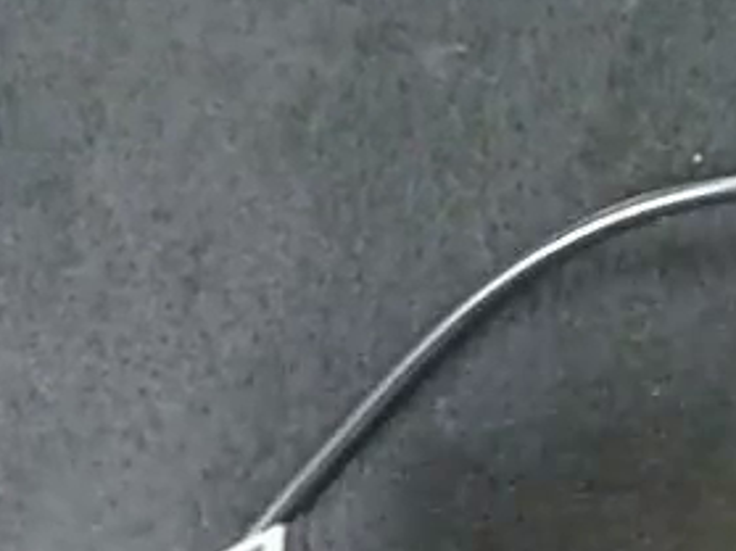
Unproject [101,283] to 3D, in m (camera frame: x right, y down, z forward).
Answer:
(-0.030, 0.001, 0.137)

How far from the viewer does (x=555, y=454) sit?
135mm

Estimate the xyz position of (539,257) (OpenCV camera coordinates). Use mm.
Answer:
(19, -2, 134)

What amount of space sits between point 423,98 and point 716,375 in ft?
0.147

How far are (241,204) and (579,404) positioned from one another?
0.044m

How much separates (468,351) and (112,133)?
0.154ft

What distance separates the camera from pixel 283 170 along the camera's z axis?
0.445ft

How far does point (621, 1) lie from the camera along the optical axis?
13.3 cm

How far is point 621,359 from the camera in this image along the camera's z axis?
0.134m

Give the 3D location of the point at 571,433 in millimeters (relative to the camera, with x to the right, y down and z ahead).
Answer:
(23, 18, 135)

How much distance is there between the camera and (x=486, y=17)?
134 millimetres

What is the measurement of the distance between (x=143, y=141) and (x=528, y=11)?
45mm

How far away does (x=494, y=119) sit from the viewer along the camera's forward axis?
0.134 metres

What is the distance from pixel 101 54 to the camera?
0.136 m

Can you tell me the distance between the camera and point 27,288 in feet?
0.452

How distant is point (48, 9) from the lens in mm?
137

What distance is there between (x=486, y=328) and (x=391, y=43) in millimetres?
33

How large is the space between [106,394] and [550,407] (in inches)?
2.00
